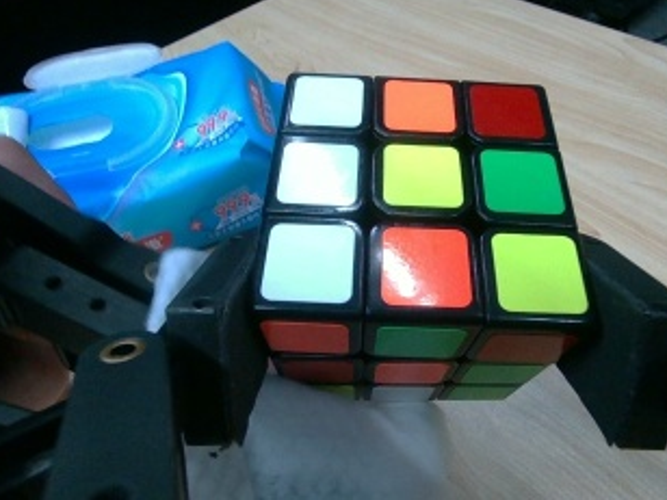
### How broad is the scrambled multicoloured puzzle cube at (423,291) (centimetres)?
4.8 cm

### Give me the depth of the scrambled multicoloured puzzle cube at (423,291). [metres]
0.067 m

